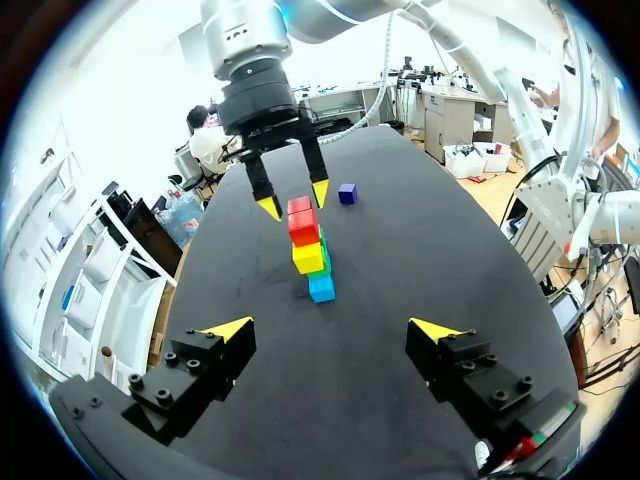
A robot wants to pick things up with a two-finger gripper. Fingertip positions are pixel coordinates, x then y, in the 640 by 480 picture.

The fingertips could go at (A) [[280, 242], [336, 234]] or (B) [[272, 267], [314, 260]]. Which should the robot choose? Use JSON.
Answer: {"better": "A", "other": "slips"}

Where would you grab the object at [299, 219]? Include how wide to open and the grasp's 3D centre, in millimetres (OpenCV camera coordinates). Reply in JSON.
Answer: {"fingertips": [[287, 238], [327, 230]], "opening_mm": 52, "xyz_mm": [-29, -13, 267]}

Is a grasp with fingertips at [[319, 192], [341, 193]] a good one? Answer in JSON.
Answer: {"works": false, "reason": "finger_hits_object"}

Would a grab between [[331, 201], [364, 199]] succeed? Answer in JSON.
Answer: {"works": true}

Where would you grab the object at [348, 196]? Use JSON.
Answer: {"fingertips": [[337, 196], [360, 197]]}

